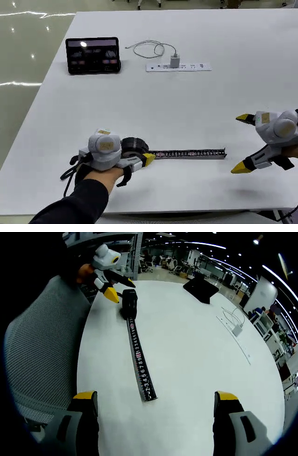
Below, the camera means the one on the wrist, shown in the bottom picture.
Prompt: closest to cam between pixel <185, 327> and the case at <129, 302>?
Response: the case at <129, 302>

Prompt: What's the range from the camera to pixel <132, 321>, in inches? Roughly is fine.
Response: approximately 11 in

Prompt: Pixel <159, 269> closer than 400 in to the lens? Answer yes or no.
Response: yes

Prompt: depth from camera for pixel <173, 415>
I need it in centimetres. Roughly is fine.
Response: approximately 16 cm

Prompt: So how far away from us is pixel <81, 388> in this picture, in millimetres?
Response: approximately 163 mm

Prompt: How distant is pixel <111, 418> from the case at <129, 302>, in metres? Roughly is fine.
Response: approximately 0.29 m

